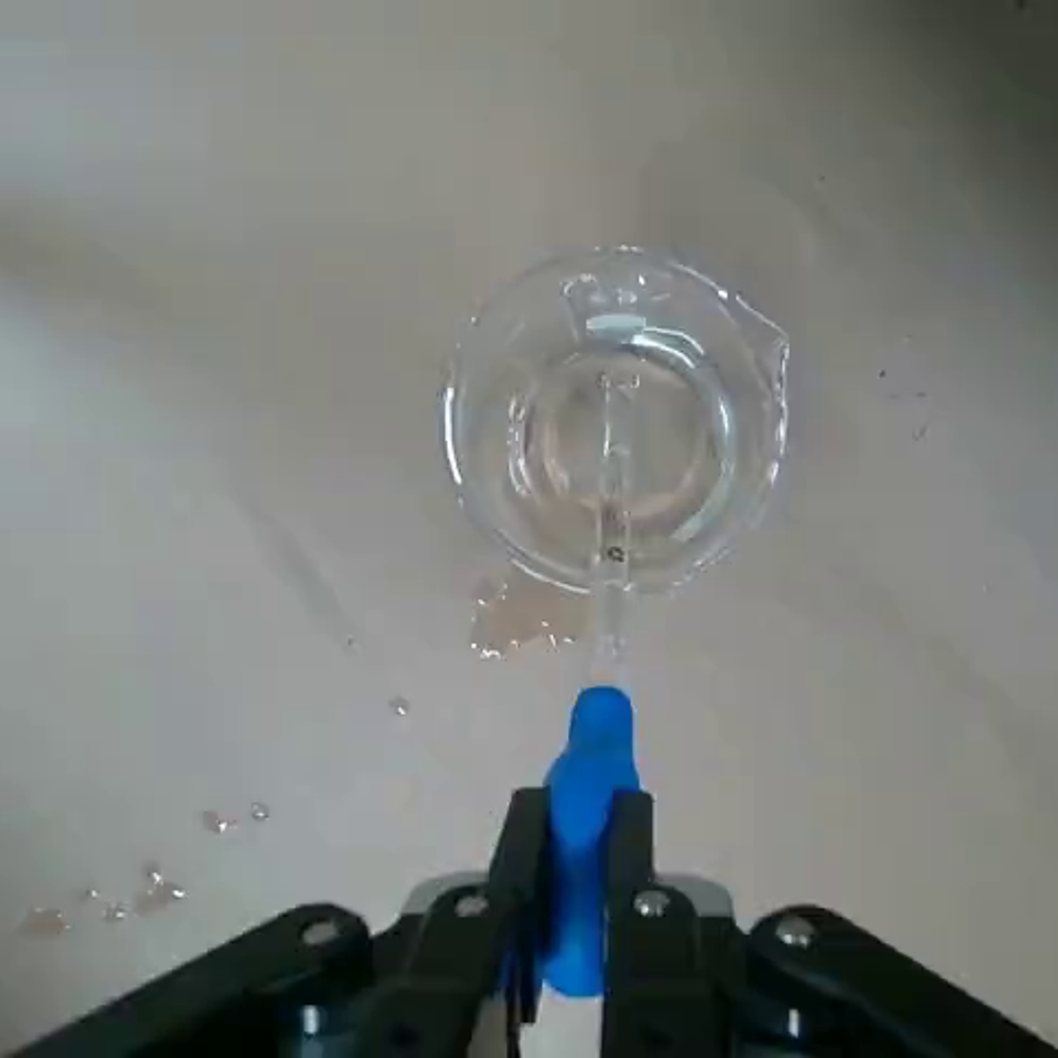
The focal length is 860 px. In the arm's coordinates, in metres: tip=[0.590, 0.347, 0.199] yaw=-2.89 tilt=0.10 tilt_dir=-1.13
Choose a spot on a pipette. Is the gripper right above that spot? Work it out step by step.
Pipette: at (589, 759)
Going straight down, the gripper lands at: (624, 661)
Error right in the picture ≈ 0.001 m
Error up in the picture ≈ 0.013 m (measured parallel to the ground, though from here the point appears below the landing spot)
Picture right, in the arm's axes = (cos(yaw), sin(yaw)) = (cos(-2.89), sin(-2.89)) = (-0.969, -0.249)
Picture up, in the arm's axes = (-sin(yaw), cos(yaw)) = (0.249, -0.969)
Move = error right × picture right + error up × picture up = 0.001 × (-0.969, -0.249) + 0.013 × (0.249, -0.969) = (0.002, -0.013) m
Target = tip + move = (0.590, 0.347) + (0.002, -0.013) = (0.592, 0.334) m
Distance to move = √(0.002² + (-0.013)²) = 0.013 m
Lined up (within 0.02 m)? 0.013 < 0.02, so yes
